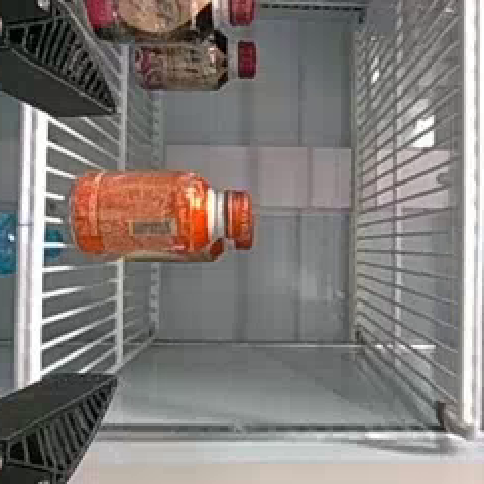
In the real world, how wide is the bottle @ (148, 216)? Around 67 mm across.
